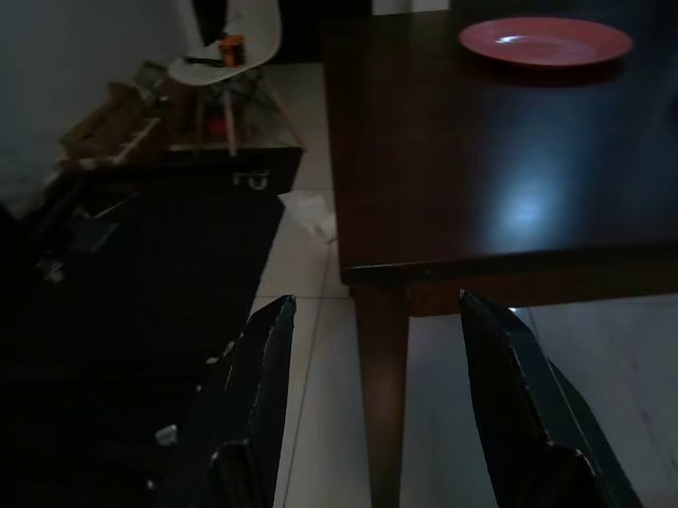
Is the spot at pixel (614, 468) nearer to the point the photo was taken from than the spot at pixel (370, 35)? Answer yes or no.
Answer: yes
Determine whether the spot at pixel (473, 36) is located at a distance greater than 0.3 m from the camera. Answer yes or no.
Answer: yes
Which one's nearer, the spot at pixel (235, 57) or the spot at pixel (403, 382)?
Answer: spot at pixel (403, 382)
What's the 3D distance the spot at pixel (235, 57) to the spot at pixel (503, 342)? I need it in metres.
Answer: 1.628
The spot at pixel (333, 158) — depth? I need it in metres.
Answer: 0.391
